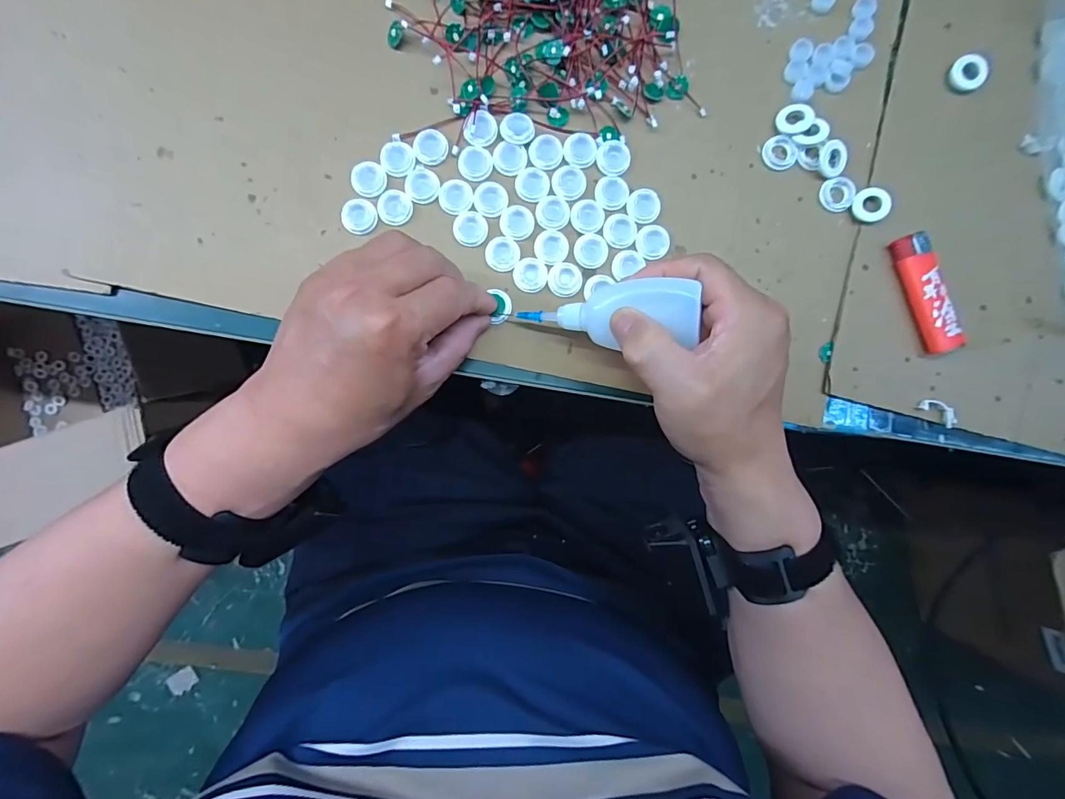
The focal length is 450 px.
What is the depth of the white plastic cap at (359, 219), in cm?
30.0
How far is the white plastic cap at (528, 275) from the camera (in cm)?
30.5
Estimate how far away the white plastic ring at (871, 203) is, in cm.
30.6
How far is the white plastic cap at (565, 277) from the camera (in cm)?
30.4
